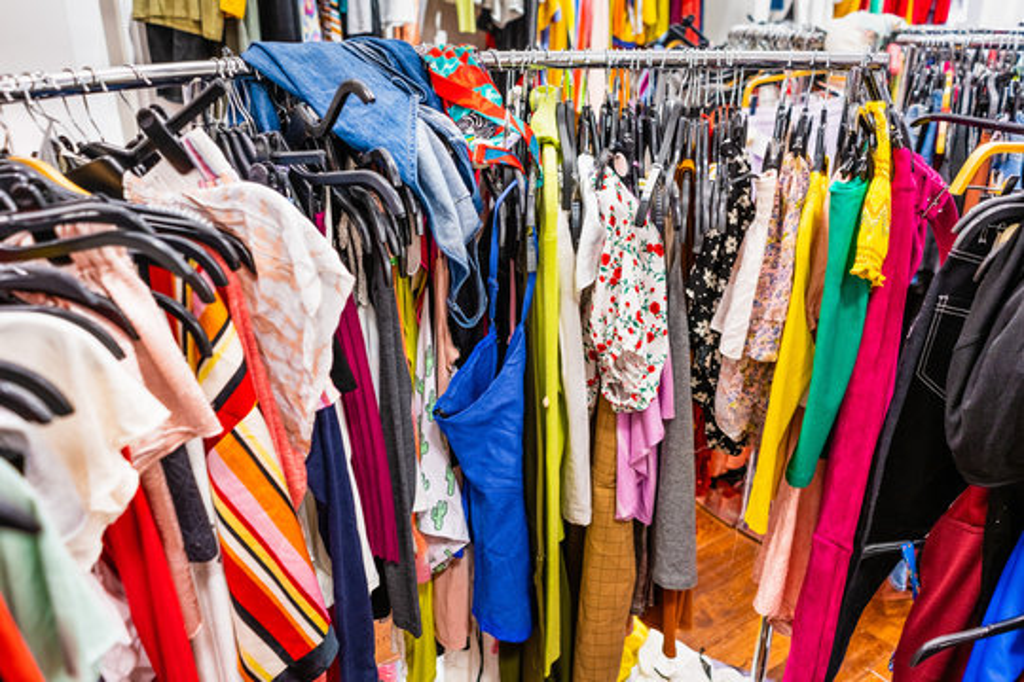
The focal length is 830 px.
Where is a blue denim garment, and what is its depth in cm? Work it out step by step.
Location: (384, 131)
Endpoints: (315, 44), (482, 313)
Apparent span = √((482 − 315)² + (313 − 44)²) = 317 px
Real span ≈ 62.1 cm
Depth = focal length × real span / apparent span = 830 × 62.1 / 317 = 162.6 cm
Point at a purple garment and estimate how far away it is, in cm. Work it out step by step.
Location: (368, 442)
Endpoints: (349, 298), (385, 559)
Apparent span = √((385 − 349)² + (559 − 298)²) = 263 px
Real span ≈ 52.0 cm
Depth = focal length × real span / apparent span = 830 × 52.0 / 263 = 164.1 cm
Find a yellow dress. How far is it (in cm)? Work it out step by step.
Location: (789, 362)
Endpoints: (759, 529), (823, 173)
Apparent span = √((823 − 759)² + (529 − 173)²) = 362 px
Real span ≈ 82.3 cm
Depth = focal length × real span / apparent span = 830 × 82.3 / 362 = 188.7 cm
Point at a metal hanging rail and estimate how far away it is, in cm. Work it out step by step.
Location: (674, 57)
Endpoints: (476, 57), (886, 57)
Apparent span = 886 − 476 = 410 px
Real span ≈ 99.0 cm
Depth = focal length × real span / apparent span = 830 × 99.0 / 410 = 200.4 cm
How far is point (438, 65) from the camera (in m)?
1.831
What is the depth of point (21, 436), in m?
0.911
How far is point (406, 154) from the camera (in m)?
1.590
